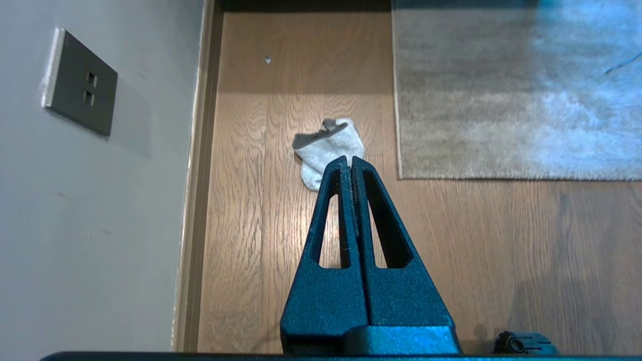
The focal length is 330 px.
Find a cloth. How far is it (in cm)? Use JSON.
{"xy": [325, 147], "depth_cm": 64.3}
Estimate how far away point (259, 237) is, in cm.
67.1
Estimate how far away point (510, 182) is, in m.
0.681
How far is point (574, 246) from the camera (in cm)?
65.5
